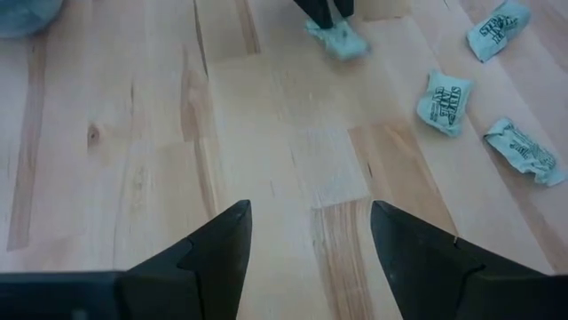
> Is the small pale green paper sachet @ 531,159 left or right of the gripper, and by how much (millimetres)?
Right 145 millimetres
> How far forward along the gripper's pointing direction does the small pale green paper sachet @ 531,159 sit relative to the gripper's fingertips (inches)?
2.9 inches
